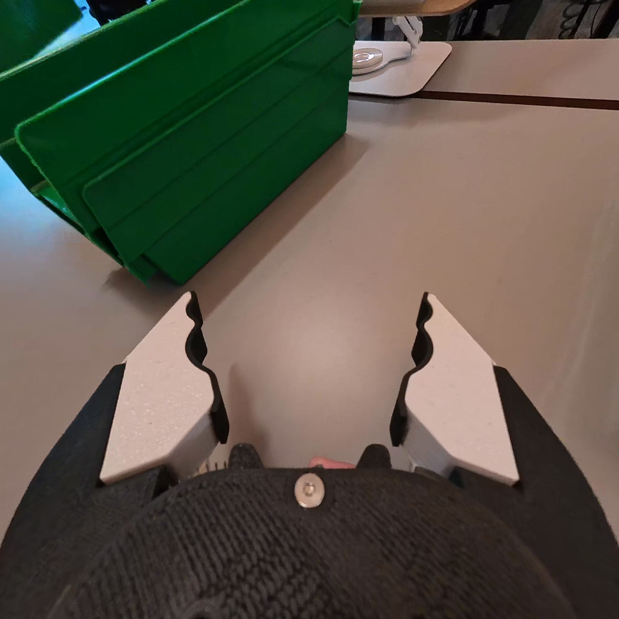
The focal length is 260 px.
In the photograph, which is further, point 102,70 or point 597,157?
point 597,157

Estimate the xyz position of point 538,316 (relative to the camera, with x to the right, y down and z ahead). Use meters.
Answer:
(0.150, 0.005, 0.170)

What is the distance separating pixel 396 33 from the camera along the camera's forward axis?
192.8 cm

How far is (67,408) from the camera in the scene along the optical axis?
18.7 centimetres

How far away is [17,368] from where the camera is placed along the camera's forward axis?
0.691ft

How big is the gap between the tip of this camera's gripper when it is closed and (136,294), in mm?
174

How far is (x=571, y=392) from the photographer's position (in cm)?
14.6

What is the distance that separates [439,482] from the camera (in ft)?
0.166

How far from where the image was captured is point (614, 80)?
0.941 ft

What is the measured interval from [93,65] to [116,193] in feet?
0.391

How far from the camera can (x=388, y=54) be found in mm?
390

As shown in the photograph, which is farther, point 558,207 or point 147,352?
point 558,207

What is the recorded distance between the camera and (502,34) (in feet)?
4.186

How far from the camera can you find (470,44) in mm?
383

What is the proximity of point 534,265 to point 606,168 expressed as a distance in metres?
0.134

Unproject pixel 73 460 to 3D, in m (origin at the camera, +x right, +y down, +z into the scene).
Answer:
(-0.052, 0.034, 0.058)

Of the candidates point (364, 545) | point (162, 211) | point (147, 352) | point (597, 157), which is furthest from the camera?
point (597, 157)

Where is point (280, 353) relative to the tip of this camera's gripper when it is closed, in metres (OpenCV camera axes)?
(-0.021, 0.045, 0.032)

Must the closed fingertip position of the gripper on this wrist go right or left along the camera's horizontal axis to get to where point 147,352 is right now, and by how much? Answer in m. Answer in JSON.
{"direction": "left", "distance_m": 0.054}

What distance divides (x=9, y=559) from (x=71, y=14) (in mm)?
647

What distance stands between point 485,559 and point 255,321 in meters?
0.176

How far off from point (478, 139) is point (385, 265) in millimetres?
192

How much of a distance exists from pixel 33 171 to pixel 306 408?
25.3 centimetres

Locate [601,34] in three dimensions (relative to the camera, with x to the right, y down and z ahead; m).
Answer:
(1.289, -1.217, 1.148)

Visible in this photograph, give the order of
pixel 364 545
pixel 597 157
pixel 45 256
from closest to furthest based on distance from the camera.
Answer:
1. pixel 364 545
2. pixel 597 157
3. pixel 45 256

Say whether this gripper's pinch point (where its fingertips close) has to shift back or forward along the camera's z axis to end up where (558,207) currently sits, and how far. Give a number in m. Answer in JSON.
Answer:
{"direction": "forward", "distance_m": 0.059}

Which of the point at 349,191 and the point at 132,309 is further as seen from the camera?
the point at 349,191
